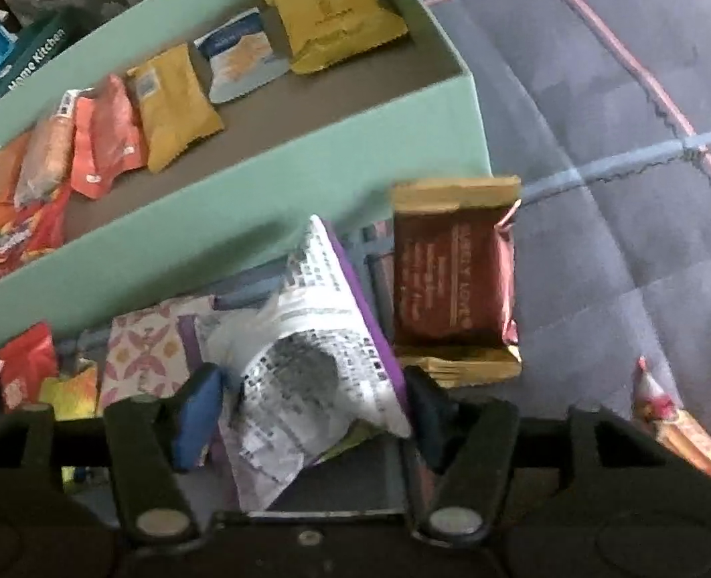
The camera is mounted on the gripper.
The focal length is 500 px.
Not the pixel distance, the real one: how far is the brown chocolate pack at [452, 276] from the mint green box at [221, 196] (cm)? Answer: around 9.1 cm
Estimate the real-world distance between the spot at [316, 495] and the spot at [529, 181]. Use cm. Answer: around 14.9 cm
Which is at less depth: the spot at [485, 323] or the spot at [146, 300]? Answer: the spot at [485, 323]
